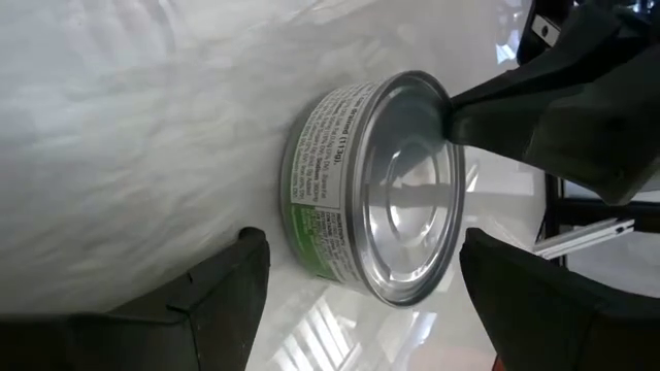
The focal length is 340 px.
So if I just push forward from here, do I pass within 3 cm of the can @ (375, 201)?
Yes.
